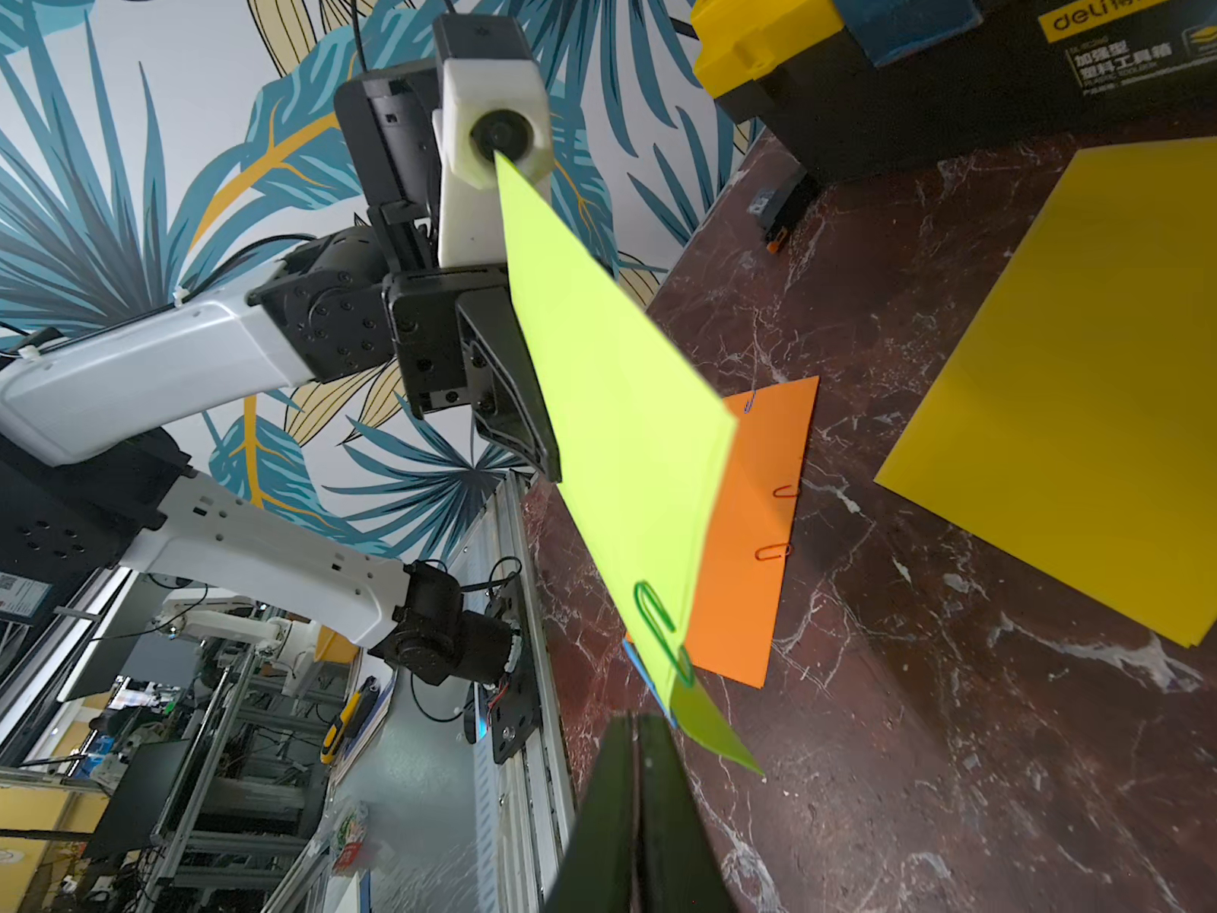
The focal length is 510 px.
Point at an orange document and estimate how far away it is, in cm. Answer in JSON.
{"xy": [747, 543], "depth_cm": 37.5}
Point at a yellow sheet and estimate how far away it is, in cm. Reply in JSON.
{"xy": [1142, 404], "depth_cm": 22.8}
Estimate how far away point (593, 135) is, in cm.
64.3
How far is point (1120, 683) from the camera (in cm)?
20.1
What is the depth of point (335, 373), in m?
0.301
